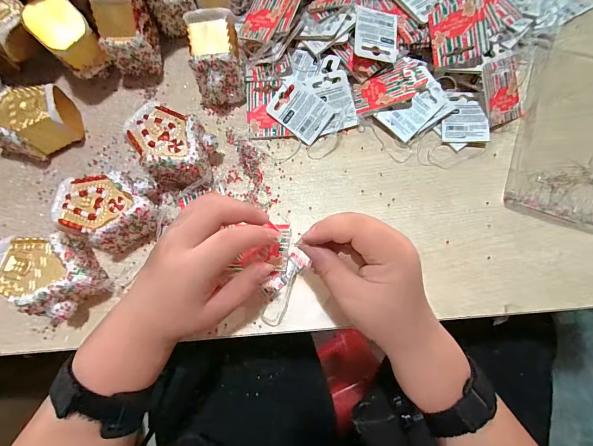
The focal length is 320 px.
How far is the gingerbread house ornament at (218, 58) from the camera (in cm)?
33.1
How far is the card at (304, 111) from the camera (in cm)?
33.2
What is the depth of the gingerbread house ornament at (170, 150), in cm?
31.3
